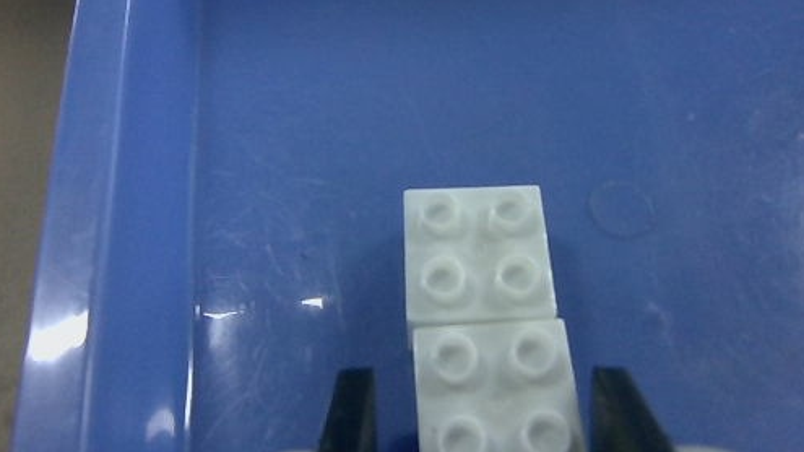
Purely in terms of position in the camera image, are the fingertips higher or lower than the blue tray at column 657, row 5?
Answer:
Lower
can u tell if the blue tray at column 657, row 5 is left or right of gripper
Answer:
Right
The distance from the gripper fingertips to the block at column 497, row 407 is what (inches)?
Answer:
0.5 in
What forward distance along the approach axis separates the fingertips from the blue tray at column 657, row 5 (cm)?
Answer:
8.3 cm
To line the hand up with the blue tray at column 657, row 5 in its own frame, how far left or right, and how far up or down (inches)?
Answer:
2.3 in right / 3.7 in up
